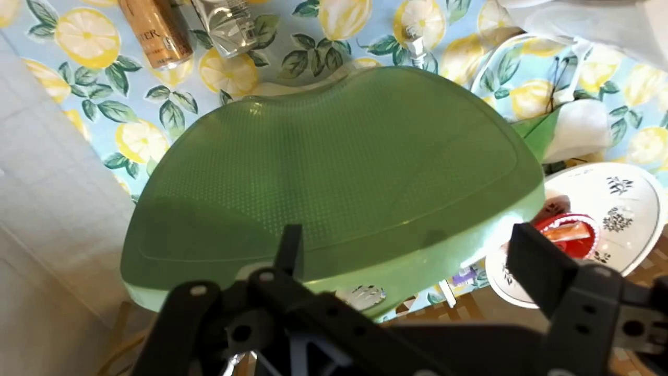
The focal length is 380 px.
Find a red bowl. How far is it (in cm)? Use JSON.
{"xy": [579, 249], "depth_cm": 72.6}
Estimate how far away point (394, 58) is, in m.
0.577
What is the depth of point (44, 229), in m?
1.546
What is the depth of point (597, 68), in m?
0.615
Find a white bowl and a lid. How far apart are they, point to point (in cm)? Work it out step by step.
White bowl: at (634, 209), depth ≈ 71.8 cm
Lid: at (334, 167), depth ≈ 24.3 cm
Offset in the image plane ≈ 56.1 cm
Depth offset = 71.8 − 24.3 = 47.5 cm
Total distance = √(offset in the image plane² + depth offset²) = √(56.1² + 47.5²) = 73.5 cm
